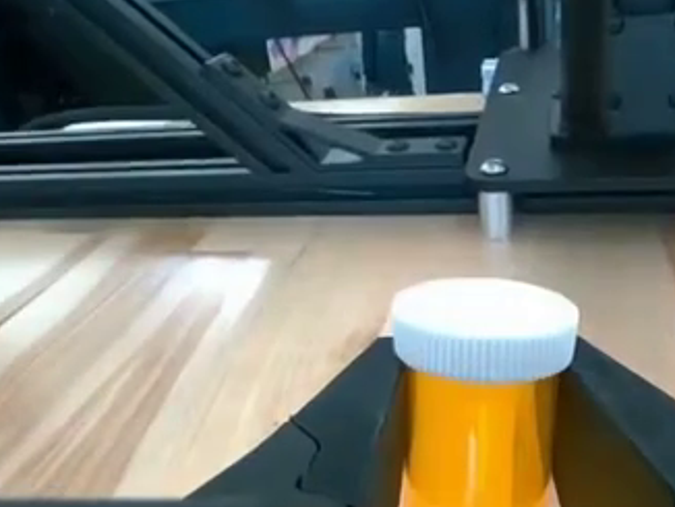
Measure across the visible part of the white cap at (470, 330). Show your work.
Physical size ≈ 2.6 cm
Edges: (394, 330), (576, 330)
Apparent size = 576 - 394 = 182 px
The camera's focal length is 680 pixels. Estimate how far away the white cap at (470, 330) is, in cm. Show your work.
Distance = focal length · physical size / apparent size = 680 · 2.6 / 182 = 9.7 cm
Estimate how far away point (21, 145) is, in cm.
37.2
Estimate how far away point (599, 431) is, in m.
0.079
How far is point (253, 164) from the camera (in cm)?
30.9
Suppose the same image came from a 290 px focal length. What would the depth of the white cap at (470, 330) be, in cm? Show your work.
Distance = focal length · physical size / apparent size = 290 · 2.6 / 182 = 4.1 cm
